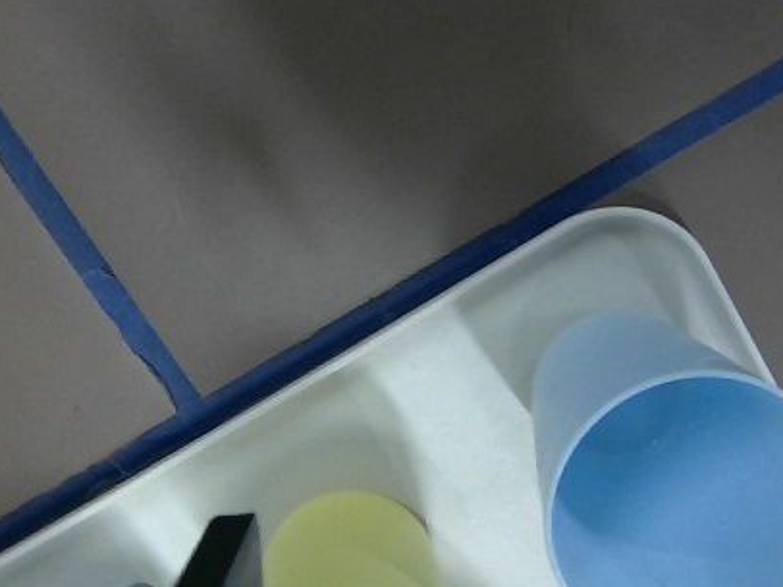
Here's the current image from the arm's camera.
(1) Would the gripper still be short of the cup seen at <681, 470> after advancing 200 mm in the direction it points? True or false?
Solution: False.
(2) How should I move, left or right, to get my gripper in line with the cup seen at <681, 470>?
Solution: Right.
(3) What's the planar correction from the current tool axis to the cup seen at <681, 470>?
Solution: 57 mm right; 39 mm down.
